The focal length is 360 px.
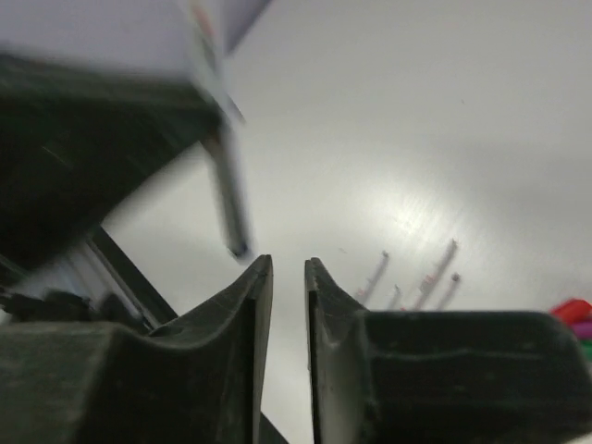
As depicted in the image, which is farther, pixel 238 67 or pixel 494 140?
pixel 238 67

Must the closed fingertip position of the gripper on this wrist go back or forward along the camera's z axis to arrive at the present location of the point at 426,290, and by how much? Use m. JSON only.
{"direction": "forward", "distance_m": 0.168}

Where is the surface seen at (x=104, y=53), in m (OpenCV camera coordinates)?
(-0.324, -0.272, 0.588)

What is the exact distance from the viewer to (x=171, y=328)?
75 mm

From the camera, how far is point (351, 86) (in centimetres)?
48.3

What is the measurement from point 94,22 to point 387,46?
45.4 centimetres

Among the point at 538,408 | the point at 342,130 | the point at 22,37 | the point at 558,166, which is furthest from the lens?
the point at 22,37

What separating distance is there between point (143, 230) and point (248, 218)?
0.692 ft

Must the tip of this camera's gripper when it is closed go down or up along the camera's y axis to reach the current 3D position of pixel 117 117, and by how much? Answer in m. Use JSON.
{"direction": "up", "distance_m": 0.046}

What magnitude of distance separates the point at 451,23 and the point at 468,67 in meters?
0.08

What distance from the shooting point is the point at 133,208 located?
616mm

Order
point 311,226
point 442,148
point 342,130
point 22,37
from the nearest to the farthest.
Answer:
point 442,148 → point 311,226 → point 342,130 → point 22,37

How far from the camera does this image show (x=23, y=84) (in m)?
0.10

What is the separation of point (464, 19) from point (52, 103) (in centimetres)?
47.7

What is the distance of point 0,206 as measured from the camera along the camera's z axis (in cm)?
10.7

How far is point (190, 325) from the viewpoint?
0.254ft

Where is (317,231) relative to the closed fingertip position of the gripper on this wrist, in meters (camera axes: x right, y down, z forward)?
(0.019, -0.003, 0.257)

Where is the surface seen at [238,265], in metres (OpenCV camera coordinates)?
(-0.079, 0.057, 0.443)

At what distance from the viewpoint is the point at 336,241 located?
0.39 meters

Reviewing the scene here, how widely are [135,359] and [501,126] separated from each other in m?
0.39

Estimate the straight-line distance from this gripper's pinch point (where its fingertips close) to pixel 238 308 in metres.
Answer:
0.06

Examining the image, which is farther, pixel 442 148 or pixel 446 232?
pixel 442 148

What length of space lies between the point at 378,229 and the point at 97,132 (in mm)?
301

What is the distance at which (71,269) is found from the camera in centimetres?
62.5

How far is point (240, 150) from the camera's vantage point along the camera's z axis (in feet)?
1.77

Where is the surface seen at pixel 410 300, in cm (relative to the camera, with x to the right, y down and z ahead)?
(9.4, 7.1, 31.9)

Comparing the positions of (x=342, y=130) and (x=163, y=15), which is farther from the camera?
(x=163, y=15)
